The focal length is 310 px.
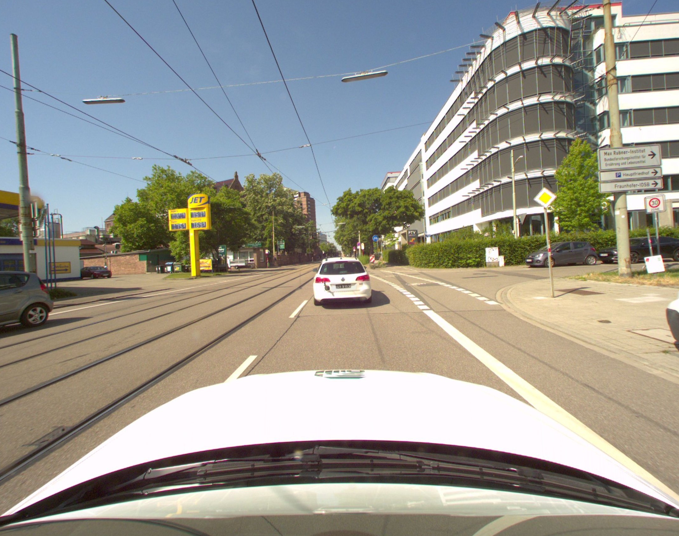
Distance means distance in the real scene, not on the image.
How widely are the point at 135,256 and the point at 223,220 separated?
15682 millimetres

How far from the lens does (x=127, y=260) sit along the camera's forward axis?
45.2m

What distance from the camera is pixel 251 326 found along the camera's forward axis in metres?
6.98

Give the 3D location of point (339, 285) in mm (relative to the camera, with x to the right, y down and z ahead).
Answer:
(0, 442, 8153)

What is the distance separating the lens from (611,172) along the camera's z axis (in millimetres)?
10984

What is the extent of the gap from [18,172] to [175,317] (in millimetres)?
10616

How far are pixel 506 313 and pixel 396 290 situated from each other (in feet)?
16.7

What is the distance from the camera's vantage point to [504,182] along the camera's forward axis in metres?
28.0

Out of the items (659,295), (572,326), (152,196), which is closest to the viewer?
(659,295)

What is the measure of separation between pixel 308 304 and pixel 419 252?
18.2 metres

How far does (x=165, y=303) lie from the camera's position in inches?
476

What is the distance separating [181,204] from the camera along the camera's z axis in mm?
53173

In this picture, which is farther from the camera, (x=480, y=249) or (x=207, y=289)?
(x=480, y=249)

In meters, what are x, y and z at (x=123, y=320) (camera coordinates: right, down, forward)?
(-6.19, 1.47, 8.78)

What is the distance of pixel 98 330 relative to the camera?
7539 mm

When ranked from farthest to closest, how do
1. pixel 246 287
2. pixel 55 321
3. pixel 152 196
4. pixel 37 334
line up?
pixel 152 196 > pixel 246 287 > pixel 55 321 > pixel 37 334

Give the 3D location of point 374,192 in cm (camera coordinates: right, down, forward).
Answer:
(395, -832, 3388)

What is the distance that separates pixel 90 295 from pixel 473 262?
79.3ft

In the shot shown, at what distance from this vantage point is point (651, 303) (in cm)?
455

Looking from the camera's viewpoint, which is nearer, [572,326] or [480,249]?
[572,326]

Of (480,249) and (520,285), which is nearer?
(520,285)

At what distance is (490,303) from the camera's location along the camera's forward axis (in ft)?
28.3

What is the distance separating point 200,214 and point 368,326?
1074 inches
